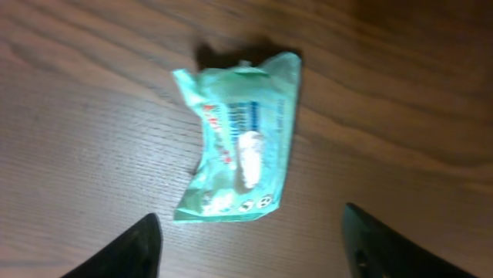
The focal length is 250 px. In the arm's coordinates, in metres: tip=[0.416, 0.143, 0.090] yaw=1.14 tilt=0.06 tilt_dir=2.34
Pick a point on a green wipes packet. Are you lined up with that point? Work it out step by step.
Green wipes packet: pixel (240, 96)
Going straight down, the gripper lands at: (242, 157)
Gap right in the image: about -0.001 m
Gap up in the image: about 0.038 m
Image right, in the arm's axes = (cos(yaw), sin(yaw)) = (cos(1.14), sin(1.14)) = (0.418, 0.909)
Image up, in the arm's axes = (-sin(yaw), cos(yaw)) = (-0.909, 0.418)
Move = gap right * image right + gap up * image up = -0.001 * (0.418, 0.909) + 0.038 * (-0.909, 0.418) = (-0.035, 0.015) m
Goal = tip + move = (0.416, 0.143) + (-0.035, 0.015) = (0.381, 0.158) m
Length of the move = sqrt((-0.035)^2 + 0.015^2) = 0.038 m
Lined up (within 0.02 m)? 0.038 >= 0.02, so no
